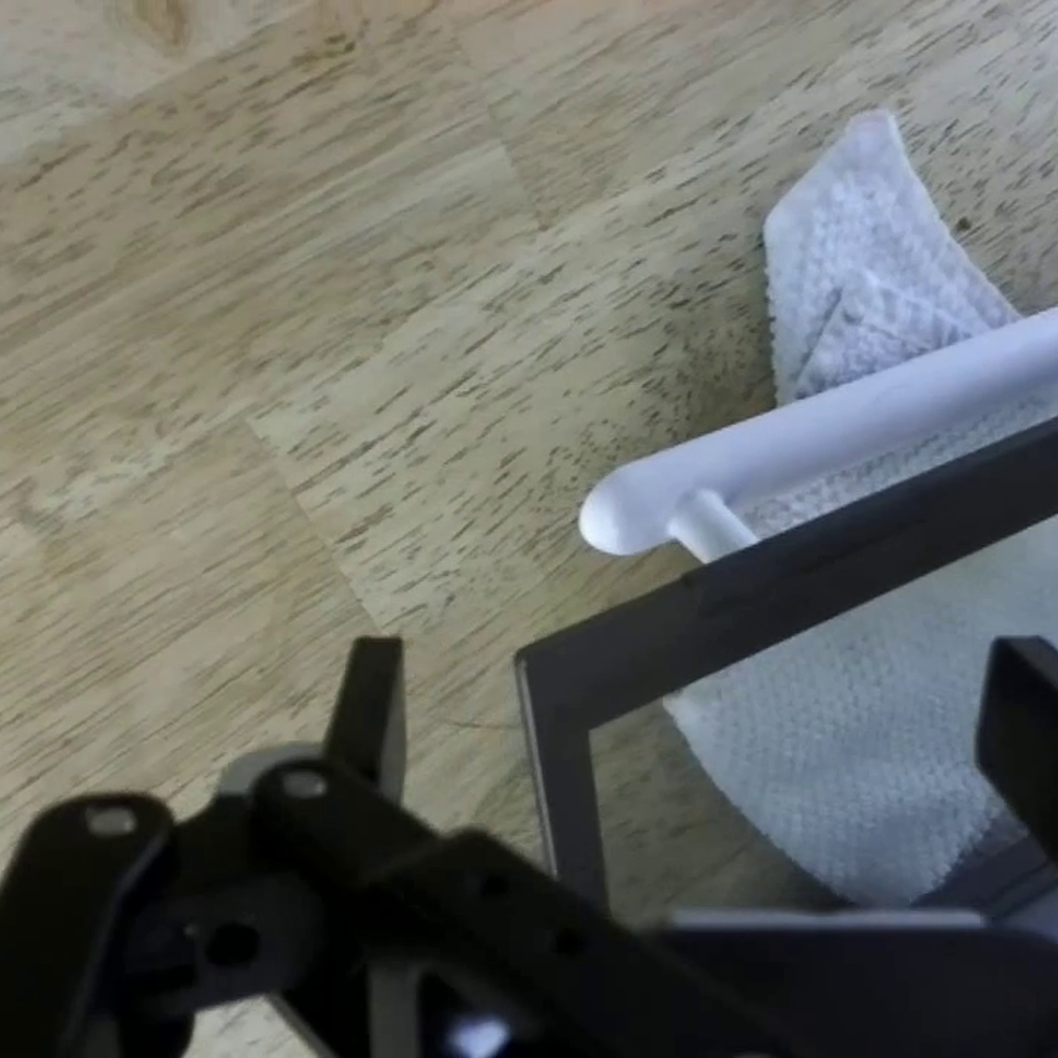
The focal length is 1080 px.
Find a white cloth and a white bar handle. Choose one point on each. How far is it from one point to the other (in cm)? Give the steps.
White cloth: pixel (839, 250), depth ≈ 26.9 cm
White bar handle: pixel (883, 409), depth ≈ 26.5 cm
Difference in the image plane ≈ 4.1 cm
Depth difference = 26.9 - 26.5 = 0.4 cm
Total distance = √(difference in the image plane² + depth difference²) = √(4.1² + 0.4²) = 4.1 cm
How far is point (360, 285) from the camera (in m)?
0.23
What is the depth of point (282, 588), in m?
0.24
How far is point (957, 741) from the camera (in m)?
0.32
